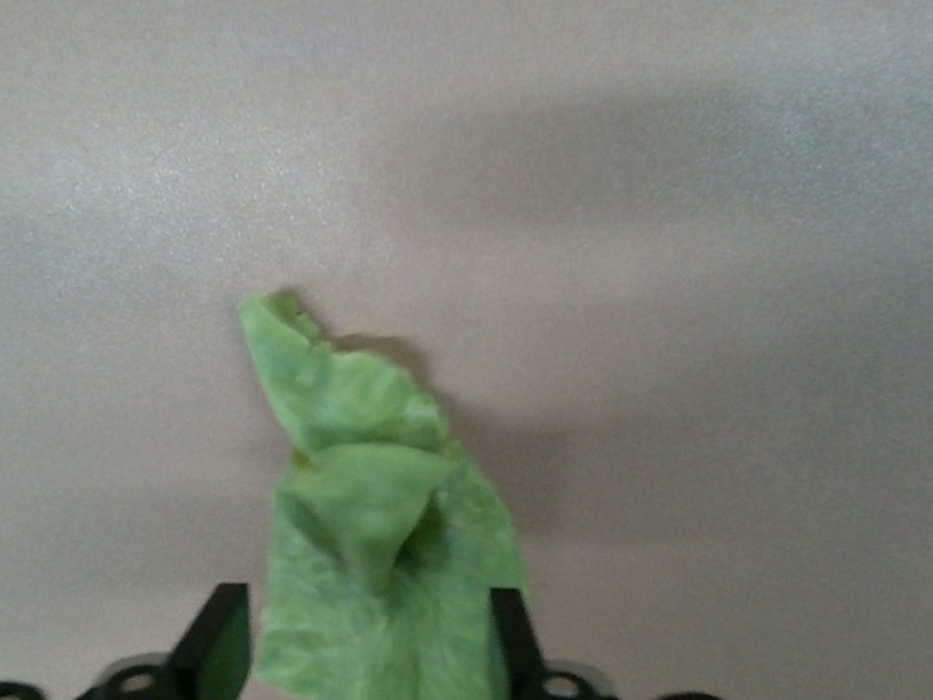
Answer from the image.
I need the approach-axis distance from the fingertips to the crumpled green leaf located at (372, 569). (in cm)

1.7

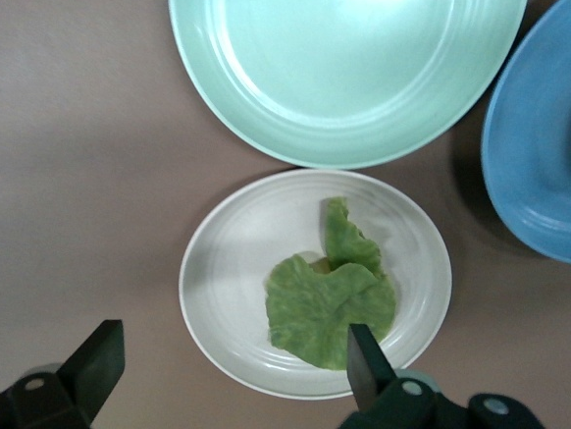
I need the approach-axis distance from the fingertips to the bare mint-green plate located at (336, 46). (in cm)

8.6

